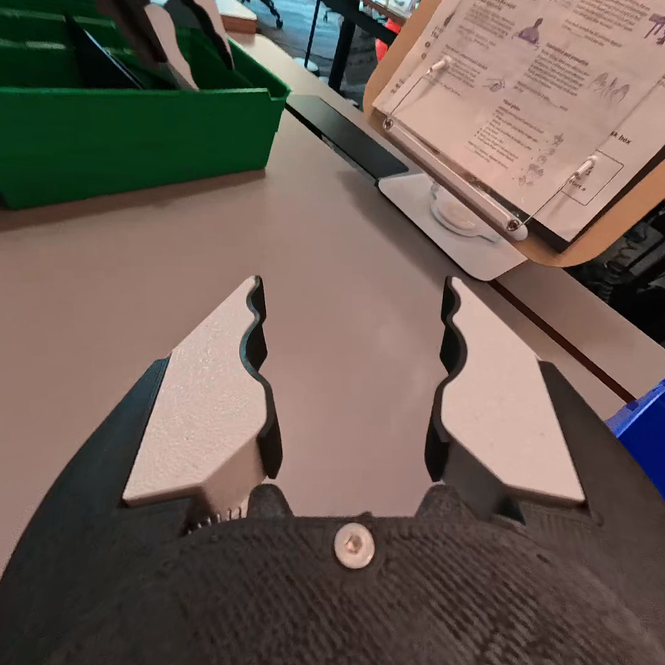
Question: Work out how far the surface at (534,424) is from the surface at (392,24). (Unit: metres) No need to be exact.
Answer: 2.45 metres

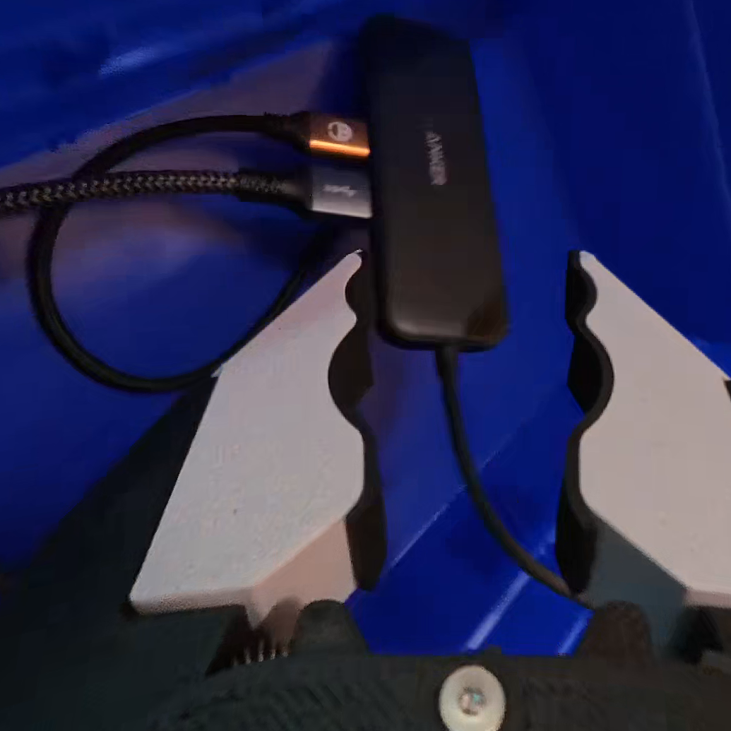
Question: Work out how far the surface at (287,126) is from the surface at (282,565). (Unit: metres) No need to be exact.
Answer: 0.13 metres

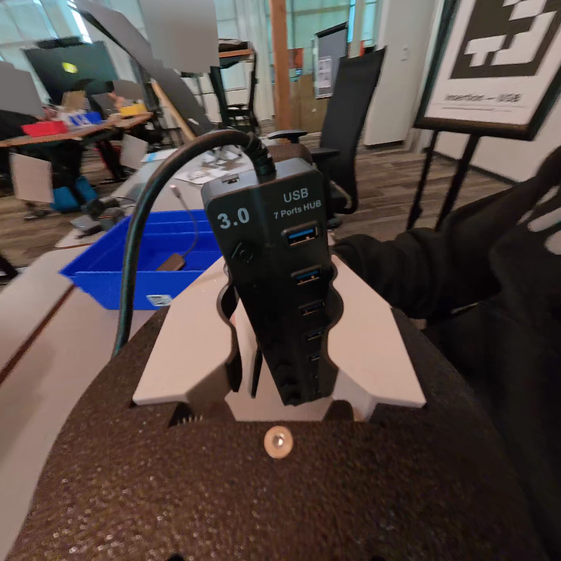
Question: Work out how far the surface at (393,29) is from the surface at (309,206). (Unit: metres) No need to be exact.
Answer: 4.30 metres

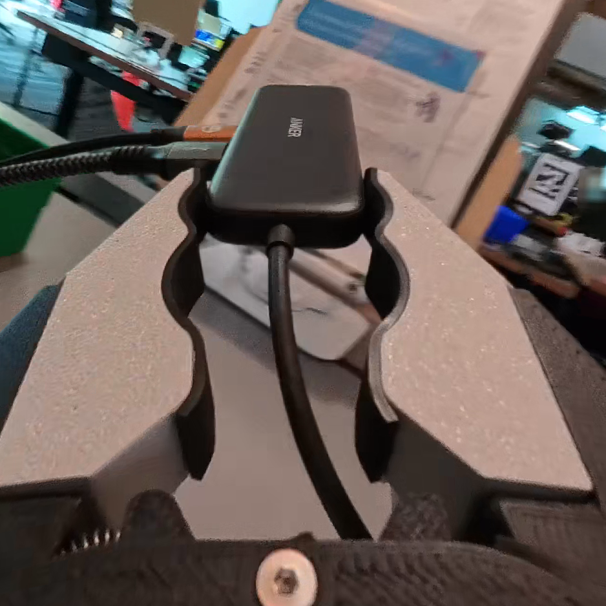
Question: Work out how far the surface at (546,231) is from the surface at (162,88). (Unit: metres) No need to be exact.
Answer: 1.98 metres

